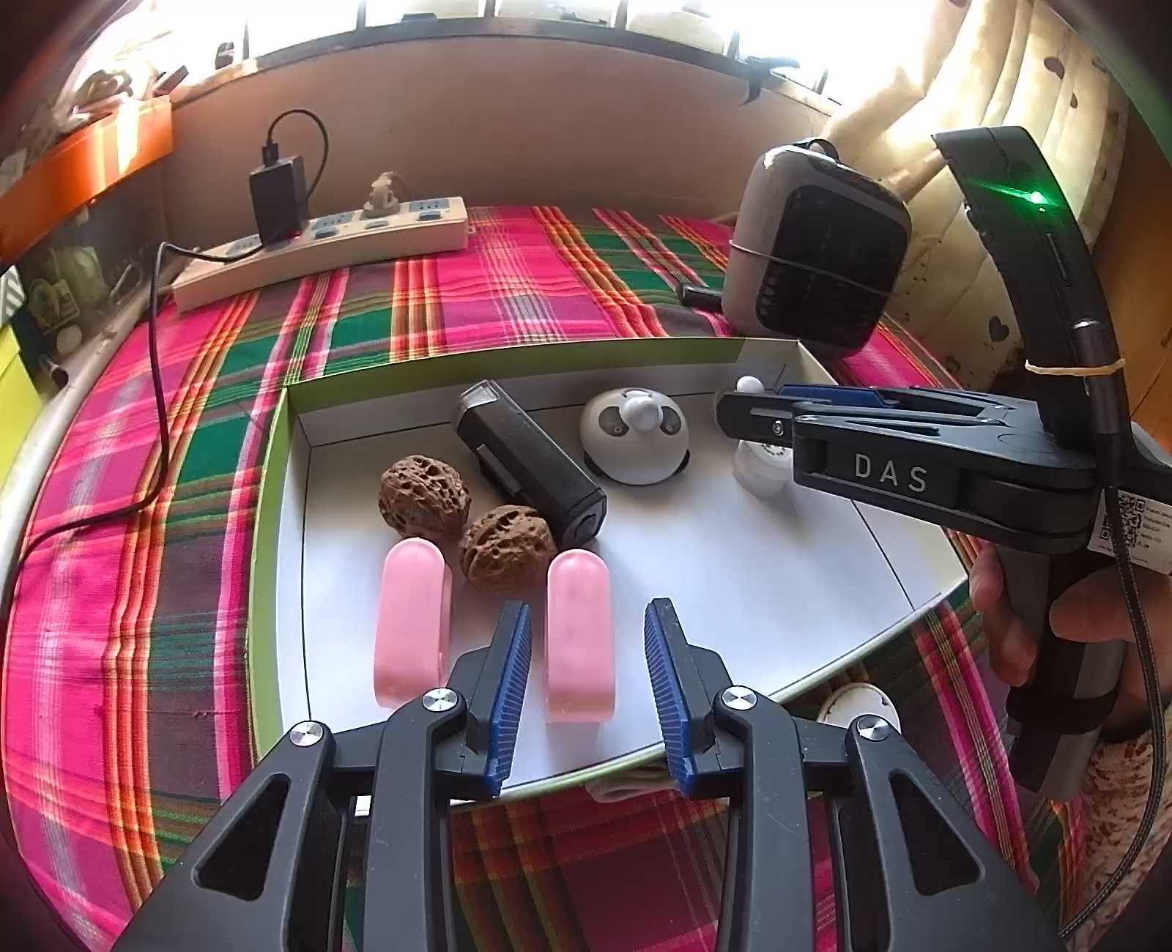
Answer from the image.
Input: Does the pink capsule measure less than 0.3 inches from side to side? Write 1 for yes and 0 for no.
Output: 0
Input: Find the distance between the pink capsule and the camera. (in inches) Digits only.
Output: 4
